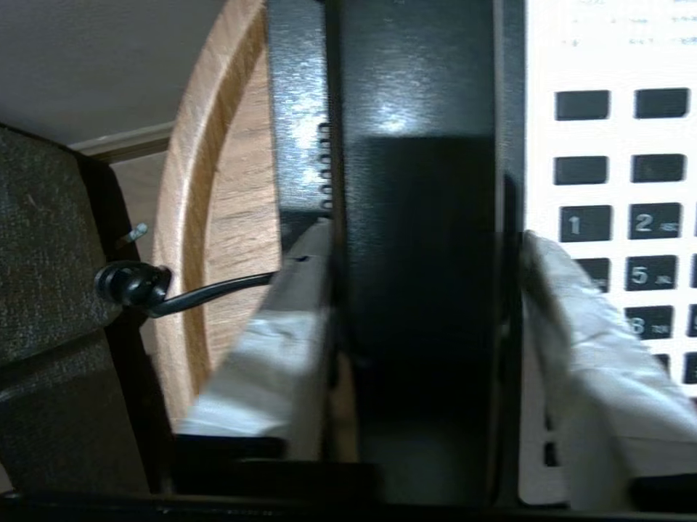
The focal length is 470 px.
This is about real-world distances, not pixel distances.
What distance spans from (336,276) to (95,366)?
0.661 meters

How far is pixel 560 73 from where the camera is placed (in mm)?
120

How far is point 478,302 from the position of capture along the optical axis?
0.082 m

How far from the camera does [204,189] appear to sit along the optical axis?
174 millimetres

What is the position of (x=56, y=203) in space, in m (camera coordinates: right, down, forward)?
(-0.353, -0.070, 0.597)

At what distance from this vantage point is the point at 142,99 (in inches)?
24.70

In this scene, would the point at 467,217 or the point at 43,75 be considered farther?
the point at 43,75

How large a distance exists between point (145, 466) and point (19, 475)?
235 millimetres

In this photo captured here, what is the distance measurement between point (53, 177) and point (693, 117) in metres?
0.668

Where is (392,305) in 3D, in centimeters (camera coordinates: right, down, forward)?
(0.8, 0.8, 8.3)

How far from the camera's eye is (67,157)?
654 millimetres

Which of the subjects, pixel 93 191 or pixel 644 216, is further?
pixel 93 191

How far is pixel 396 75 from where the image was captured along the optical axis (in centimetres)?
7.7

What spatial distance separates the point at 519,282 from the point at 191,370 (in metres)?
0.123

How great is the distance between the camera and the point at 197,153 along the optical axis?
171 mm

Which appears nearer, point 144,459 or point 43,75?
point 43,75

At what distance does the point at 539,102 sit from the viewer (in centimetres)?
12.2

